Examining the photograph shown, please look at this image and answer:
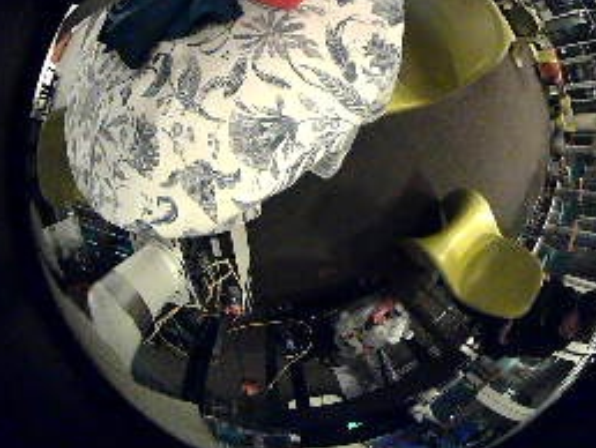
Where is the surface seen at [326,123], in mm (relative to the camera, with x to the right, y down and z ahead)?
(33, -128, 197)

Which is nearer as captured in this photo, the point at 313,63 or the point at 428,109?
the point at 313,63

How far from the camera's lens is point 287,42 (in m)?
0.155

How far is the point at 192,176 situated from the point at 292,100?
0.543ft

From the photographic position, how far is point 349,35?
0.147 meters

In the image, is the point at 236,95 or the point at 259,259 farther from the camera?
the point at 259,259

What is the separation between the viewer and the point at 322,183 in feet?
3.261

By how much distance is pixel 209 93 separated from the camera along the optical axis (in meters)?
0.180

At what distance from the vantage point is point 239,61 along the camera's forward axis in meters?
0.165

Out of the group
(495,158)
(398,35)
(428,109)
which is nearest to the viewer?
(398,35)

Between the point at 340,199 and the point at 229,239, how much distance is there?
0.650 m

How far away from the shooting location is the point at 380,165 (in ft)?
3.214

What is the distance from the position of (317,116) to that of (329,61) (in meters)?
0.086

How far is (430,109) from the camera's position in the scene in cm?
85.6

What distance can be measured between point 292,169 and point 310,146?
3.8 centimetres

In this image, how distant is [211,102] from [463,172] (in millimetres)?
1770

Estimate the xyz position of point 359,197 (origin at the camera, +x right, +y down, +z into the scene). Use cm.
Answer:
(38.0, -15.6, 103.9)

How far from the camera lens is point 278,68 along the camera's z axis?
17.0cm

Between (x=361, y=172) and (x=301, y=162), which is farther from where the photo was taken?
(x=361, y=172)

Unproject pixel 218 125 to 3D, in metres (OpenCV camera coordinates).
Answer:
(-0.109, -0.115, 0.195)

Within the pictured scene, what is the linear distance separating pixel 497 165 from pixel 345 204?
6.211ft

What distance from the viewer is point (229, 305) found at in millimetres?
811

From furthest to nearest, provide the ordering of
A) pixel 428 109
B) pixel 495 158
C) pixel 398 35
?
pixel 495 158, pixel 428 109, pixel 398 35
